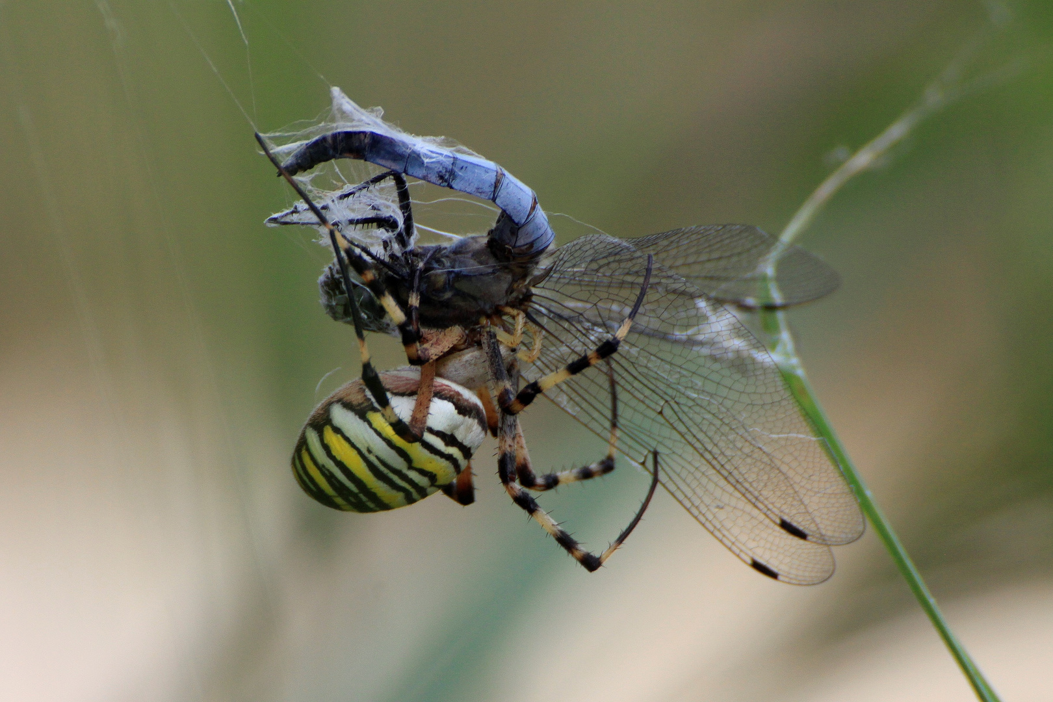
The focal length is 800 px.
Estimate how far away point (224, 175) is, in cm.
7.1
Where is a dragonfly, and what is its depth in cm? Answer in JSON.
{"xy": [560, 350], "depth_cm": 6.4}
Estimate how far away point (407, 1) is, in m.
0.09
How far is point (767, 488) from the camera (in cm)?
6.1
